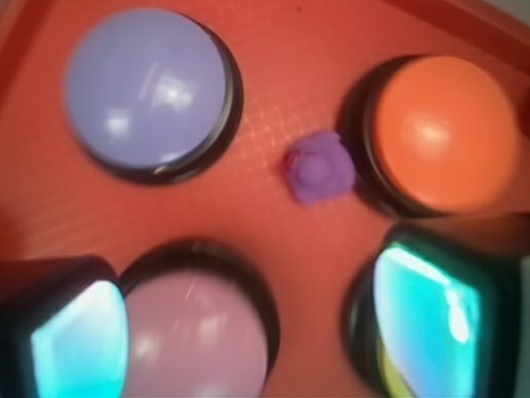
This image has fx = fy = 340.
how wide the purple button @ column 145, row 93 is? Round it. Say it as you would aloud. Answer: seven centimetres
